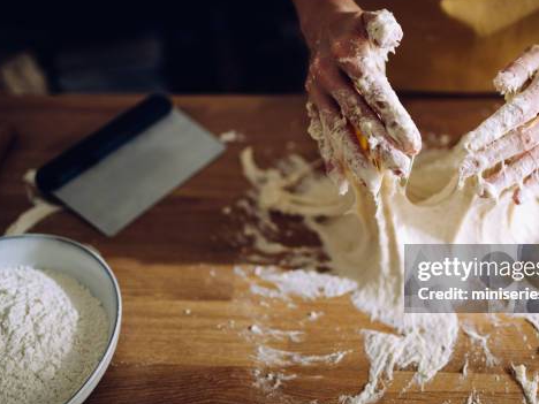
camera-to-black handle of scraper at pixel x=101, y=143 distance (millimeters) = 670
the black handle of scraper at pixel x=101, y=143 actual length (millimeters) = 135
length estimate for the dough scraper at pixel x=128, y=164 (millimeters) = 145
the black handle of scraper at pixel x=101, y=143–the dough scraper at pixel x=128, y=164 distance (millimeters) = 28
